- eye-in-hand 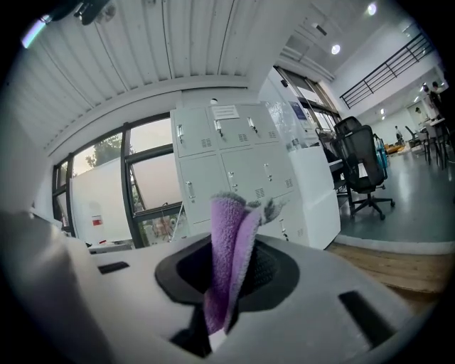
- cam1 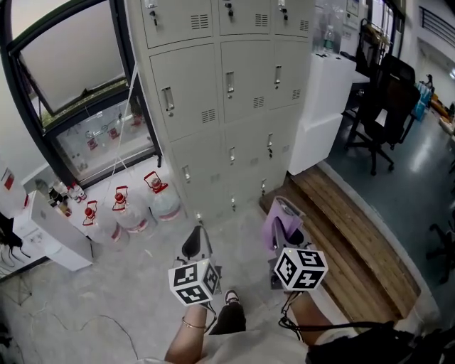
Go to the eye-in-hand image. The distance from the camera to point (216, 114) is 0.818 m.
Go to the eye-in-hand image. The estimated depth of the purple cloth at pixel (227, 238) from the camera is 0.075 m.
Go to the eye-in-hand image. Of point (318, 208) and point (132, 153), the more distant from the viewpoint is point (132, 153).
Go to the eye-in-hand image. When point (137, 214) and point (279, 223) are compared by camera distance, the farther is point (137, 214).
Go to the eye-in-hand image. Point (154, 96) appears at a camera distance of 1.169 m.
